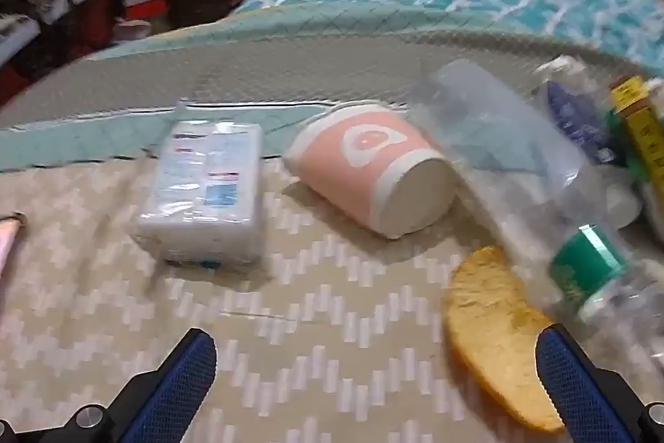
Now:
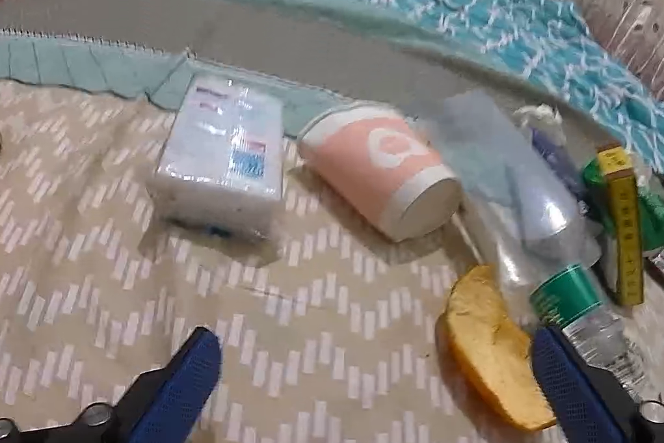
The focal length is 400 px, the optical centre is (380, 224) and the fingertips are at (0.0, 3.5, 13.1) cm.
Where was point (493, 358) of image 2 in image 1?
[514, 349]
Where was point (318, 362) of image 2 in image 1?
[310, 377]
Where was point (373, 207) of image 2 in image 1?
[361, 208]
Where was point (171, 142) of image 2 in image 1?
[153, 191]
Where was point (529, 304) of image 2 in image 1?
[549, 280]
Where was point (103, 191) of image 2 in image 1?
[113, 248]
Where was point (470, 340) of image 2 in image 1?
[480, 333]
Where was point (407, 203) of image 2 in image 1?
[385, 196]
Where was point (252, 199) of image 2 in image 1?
[224, 227]
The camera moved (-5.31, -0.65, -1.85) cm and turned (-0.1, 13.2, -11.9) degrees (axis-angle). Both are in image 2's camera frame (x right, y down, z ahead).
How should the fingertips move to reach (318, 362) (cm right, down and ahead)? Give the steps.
Match in image 1: (310, 377)
Lens distortion: small
Corrected for the turn = (310, 377) rotated by (0.1, -13.2, 11.9) degrees = (176, 359)
Shift in x = 176 - 318 = -142 px
Pixels from centre = 176 - 380 = -204 px
Depth = (focal length · move right - pixels from centre · move ahead) / shift = (400 · (-5.31) - (-204) · (-1.85)) / (-142) = (-2124 - 377.4) / (-142) = -2501.4 / (-142) = 17.6 cm
Right of the camera ≈ -2.9 cm
Down from the camera ≈ 6.3 cm
From the fingertips = (right, down, depth) - fingertips = (-2.9, 6.3, 17.6) - (0.0, 3.5, 13.1) = (-2.9, 2.8, 4.5) cm
If I closed now, would that point be between the fingertips? no
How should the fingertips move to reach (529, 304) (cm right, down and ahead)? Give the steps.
Match in image 1: (549, 280)
Lens distortion: small
Corrected for the turn = (549, 280) rotated by (0.1, -13.2, 11.9) degrees = (435, 298)
Shift in x = 435 - 529 = -94 px
Pixels from centre = 435 - 380 = 55 px
Depth = (focal length · move right - pixels from centre · move ahead) / shift = (400 · (-5.31) - 55 · (-1.85)) / (-94) = (-2124 - (-101.75)) / (-94) = -2022.25 / (-94) = 21.5 cm
Right of the camera ≈ 8.5 cm
Down from the camera ≈ 4.6 cm
From the fingertips = (right, down, depth) - fingertips = (8.5, 4.6, 21.5) - (0.0, 3.5, 13.1) = (8.5, 1.1, 8.4) cm
If I closed now, would that point be between the fingertips? no
